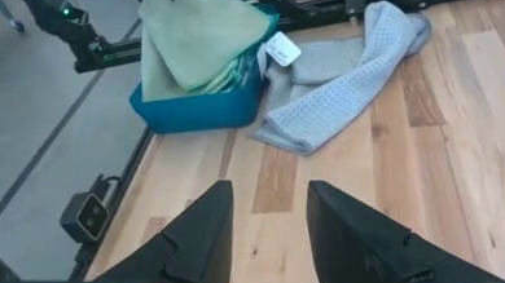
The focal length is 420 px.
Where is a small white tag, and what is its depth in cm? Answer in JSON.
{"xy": [284, 51], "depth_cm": 61.5}
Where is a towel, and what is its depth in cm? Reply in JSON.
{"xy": [326, 88], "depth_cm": 54.6}
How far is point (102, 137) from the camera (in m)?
2.359
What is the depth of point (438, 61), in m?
0.569
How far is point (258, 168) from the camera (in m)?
0.522
